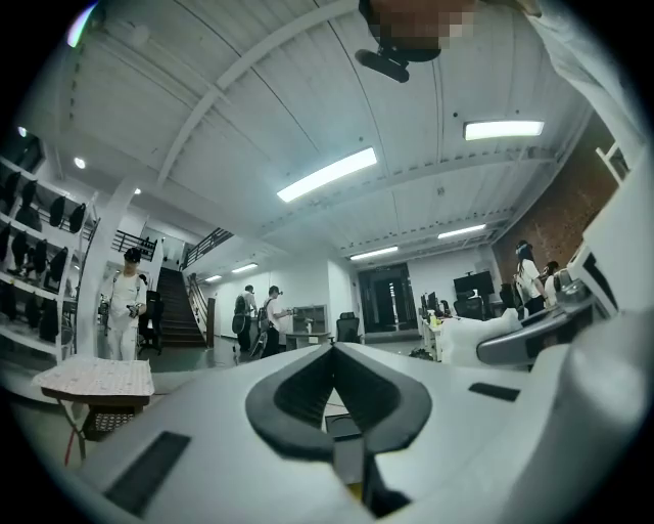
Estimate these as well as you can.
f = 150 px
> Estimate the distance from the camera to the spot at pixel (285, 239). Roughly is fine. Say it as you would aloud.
three hundred forty-seven centimetres
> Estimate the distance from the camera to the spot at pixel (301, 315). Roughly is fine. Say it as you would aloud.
three hundred forty centimetres
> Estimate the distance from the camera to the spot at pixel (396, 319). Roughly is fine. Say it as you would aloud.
four hundred forty-two centimetres
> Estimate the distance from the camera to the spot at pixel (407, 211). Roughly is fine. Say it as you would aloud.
two hundred seventy-six centimetres
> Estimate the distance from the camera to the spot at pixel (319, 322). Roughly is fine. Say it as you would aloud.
three hundred eighteen centimetres
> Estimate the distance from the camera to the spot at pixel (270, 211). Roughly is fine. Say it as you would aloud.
two hundred fifty-five centimetres
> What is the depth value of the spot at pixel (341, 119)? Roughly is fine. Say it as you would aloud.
one hundred twenty-two centimetres
